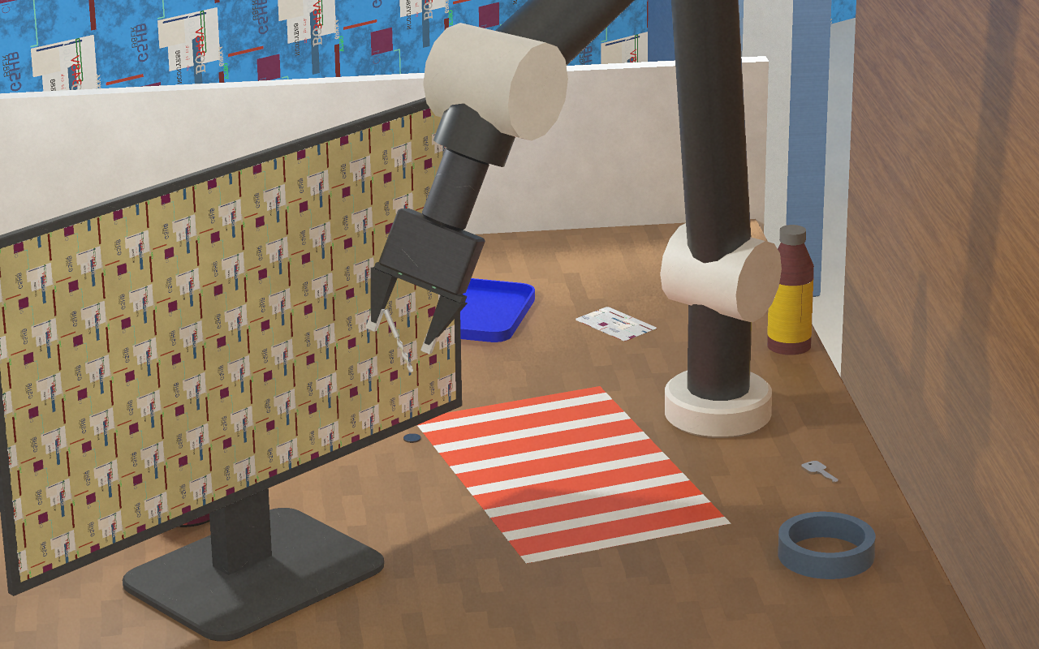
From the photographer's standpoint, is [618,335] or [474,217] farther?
[474,217]

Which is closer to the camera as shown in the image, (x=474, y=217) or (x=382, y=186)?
(x=382, y=186)

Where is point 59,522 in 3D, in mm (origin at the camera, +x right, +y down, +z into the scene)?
(-420, 181, 2528)

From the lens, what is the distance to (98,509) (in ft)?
8.389

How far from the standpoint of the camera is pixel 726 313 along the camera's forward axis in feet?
9.685

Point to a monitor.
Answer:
(215, 370)

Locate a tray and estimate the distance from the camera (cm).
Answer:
[494, 309], 331.2 cm

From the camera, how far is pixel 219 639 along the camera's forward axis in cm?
261.6

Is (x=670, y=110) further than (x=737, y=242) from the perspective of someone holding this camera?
Yes

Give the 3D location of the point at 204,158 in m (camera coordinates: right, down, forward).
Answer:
(-0.392, -0.207, 3.451)

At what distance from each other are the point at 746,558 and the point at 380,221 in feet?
1.622

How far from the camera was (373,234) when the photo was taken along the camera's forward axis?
270.4 centimetres

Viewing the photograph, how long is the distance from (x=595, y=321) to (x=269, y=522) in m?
0.674

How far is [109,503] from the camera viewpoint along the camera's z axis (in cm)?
256.5

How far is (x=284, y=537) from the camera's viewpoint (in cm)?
278.4

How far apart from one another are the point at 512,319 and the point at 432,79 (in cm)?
82.0

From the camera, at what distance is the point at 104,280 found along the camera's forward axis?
248.2cm

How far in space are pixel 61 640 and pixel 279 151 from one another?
1.668 feet

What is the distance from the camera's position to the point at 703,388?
9.855 feet
